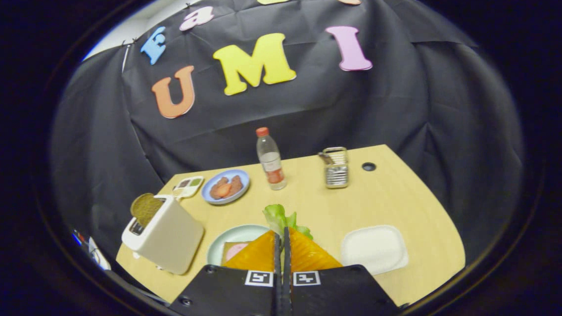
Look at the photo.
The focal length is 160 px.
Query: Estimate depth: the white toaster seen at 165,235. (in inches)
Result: It's roughly 9.6 inches from the lens.
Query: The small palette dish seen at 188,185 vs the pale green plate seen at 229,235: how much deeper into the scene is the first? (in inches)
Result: 11.6 inches farther.
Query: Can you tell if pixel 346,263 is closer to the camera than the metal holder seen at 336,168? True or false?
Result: true
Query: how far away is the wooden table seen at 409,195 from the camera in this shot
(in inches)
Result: About 13.3 inches.
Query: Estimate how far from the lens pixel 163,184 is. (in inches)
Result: I'd estimate 36.0 inches.
